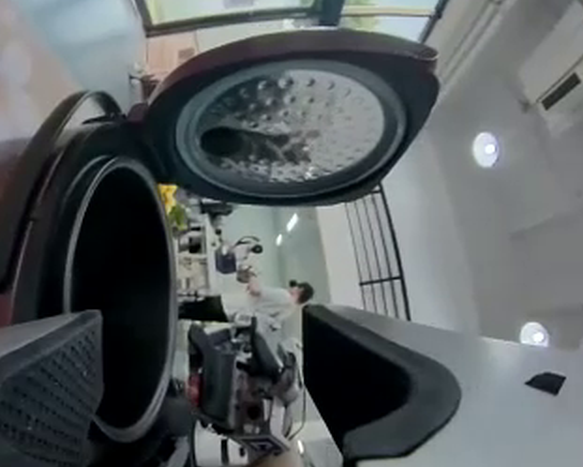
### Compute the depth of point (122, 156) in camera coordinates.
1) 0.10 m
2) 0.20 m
2

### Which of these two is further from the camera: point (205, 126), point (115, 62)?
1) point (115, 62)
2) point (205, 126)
1

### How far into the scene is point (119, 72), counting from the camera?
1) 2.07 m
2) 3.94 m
1

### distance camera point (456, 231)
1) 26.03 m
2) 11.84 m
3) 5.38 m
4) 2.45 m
3

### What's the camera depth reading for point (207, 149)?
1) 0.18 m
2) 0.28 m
2

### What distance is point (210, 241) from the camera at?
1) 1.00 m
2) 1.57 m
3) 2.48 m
3

